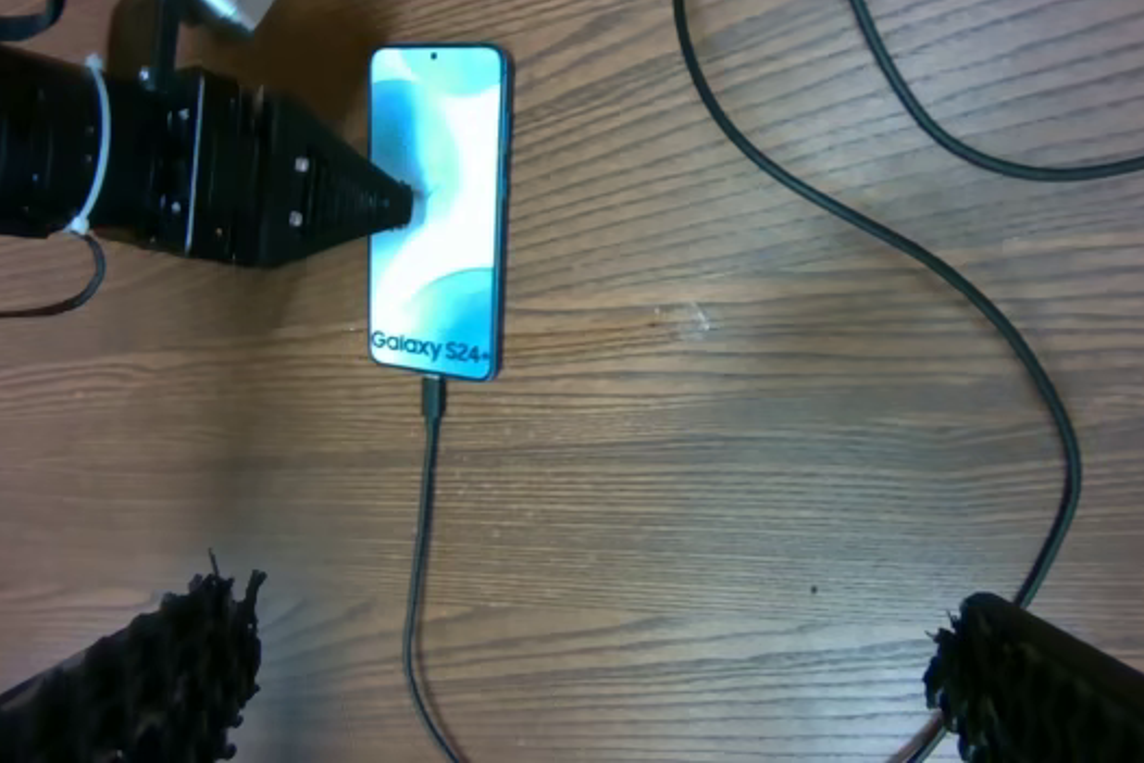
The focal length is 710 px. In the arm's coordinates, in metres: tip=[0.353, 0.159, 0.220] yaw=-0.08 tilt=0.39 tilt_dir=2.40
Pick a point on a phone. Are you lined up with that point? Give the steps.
Phone: at (438, 85)
Where the gripper would land: (778, 353)
Error right in the picture ≈ -0.160 m
Error up in the picture ≈ 0.119 m
Picture right, in the arm's axes = (cos(yaw), sin(yaw)) = (cos(-0.08), sin(-0.08)) = (0.997, -0.080)
Picture up, in the arm's axes = (-sin(yaw), cos(yaw)) = (0.080, 0.997)
Move = error right × picture right + error up × picture up = -0.160 × (0.997, -0.080) + 0.119 × (0.080, 0.997) = (-0.150, 0.131) m
Target = tip + move = (0.353, 0.159) + (-0.150, 0.131) = (0.203, 0.290) m
Distance to move = √((-0.150)² + 0.131²) = 0.199 m
Lined up (within 0.02 m)? 0.199 ≥ 0.02, so no
